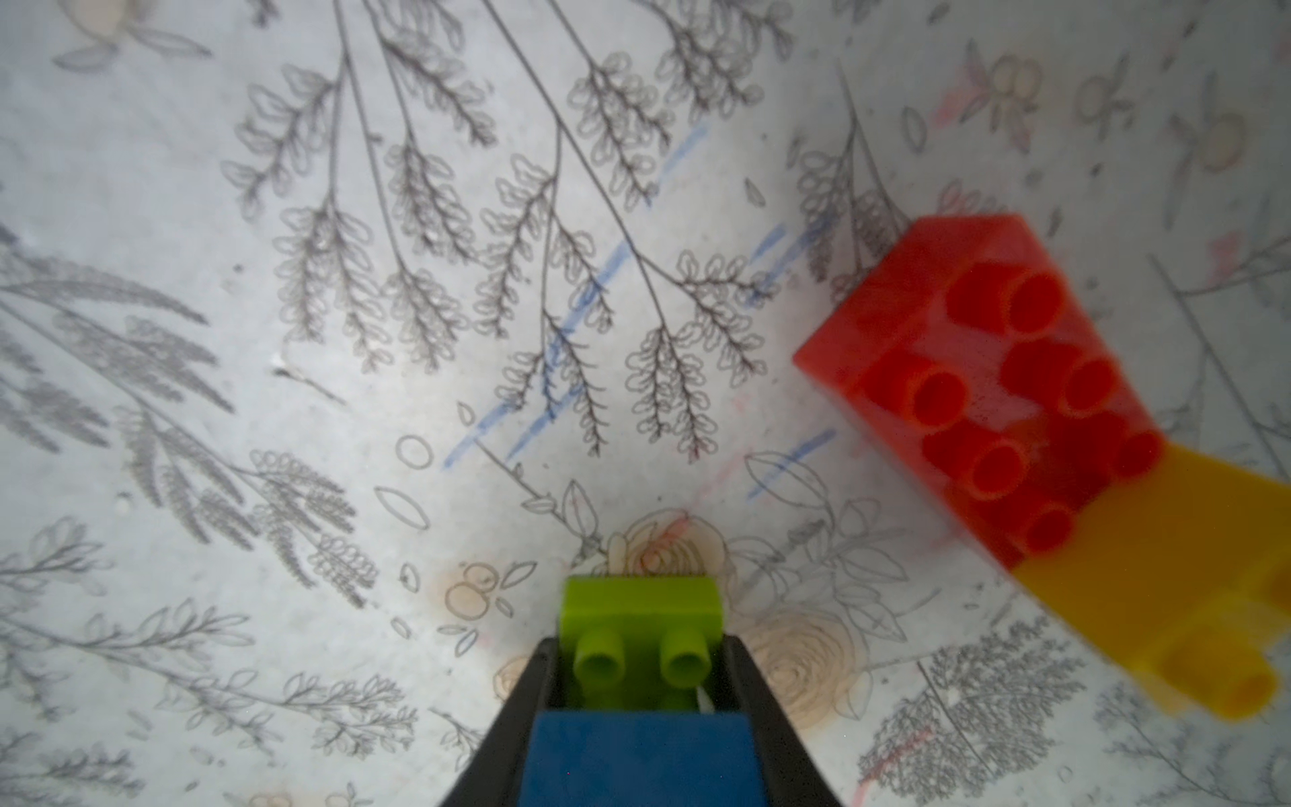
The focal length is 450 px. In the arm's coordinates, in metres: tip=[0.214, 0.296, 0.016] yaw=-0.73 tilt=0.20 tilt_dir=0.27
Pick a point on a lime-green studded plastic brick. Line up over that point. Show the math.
Lime-green studded plastic brick: at (642, 612)
Going straight down, the gripper lands at: (642, 661)
Error right in the picture ≈ -0.001 m
Error up in the picture ≈ 0.015 m
Picture right, in the arm's axes = (cos(yaw), sin(yaw)) = (cos(-0.73), sin(-0.73)) = (0.745, -0.667)
Picture up, in the arm's axes = (-sin(yaw), cos(yaw)) = (0.667, 0.745)
Move = error right * picture right + error up * picture up = -0.001 * (0.745, -0.667) + 0.015 * (0.667, 0.745) = (0.009, 0.012) m
New position = tip + move = (0.214, 0.296) + (0.009, 0.012) = (0.223, 0.308) m
Length of the move = sqrt(0.009^2 + 0.012^2) = 0.015 m
Lined up already (within 0.02 m)? 0.015 < 0.02, so yes
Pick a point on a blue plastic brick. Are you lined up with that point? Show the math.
Blue plastic brick: at (632, 750)
Going straight down, the gripper lands at: (642, 661)
Error right in the picture ≈ -0.005 m
Error up in the picture ≈ 0.013 m (as if seen from straight overhead; perspective puts the point's pixel below the landing spot)
Picture right, in the arm's axes = (cos(yaw), sin(yaw)) = (cos(-0.73), sin(-0.73)) = (0.745, -0.667)
Picture up, in the arm's axes = (-sin(yaw), cos(yaw)) = (0.667, 0.745)
Move = error right * picture right + error up * picture up = -0.005 * (0.745, -0.667) + 0.013 * (0.667, 0.745) = (0.005, 0.013) m
New position = tip + move = (0.214, 0.296) + (0.005, 0.013) = (0.219, 0.309) m
Length of the move = sqrt(0.005^2 + 0.013^2) = 0.014 m
Lined up (within 0.02 m)? 0.014 < 0.02, so yes
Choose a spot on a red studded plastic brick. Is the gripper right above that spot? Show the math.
Red studded plastic brick: at (978, 376)
Going straight down, the gripper lands at: (642, 661)
Error right in the picture ≈ 0.047 m
Error up in the picture ≈ 0.060 m
Picture right, in the arm's axes = (cos(yaw), sin(yaw)) = (cos(-0.73), sin(-0.73)) = (0.745, -0.667)
Picture up, in the arm's axes = (-sin(yaw), cos(yaw)) = (0.667, 0.745)
Move = error right * picture right + error up * picture up = 0.047 * (0.745, -0.667) + 0.060 * (0.667, 0.745) = (0.075, 0.013) m
New position = tip + move = (0.214, 0.296) + (0.075, 0.013) = (0.289, 0.309) m
Length of the move = sqrt(0.075^2 + 0.013^2) = 0.076 m
Lined up (within 0.02 m)? 0.076 >= 0.02, so no
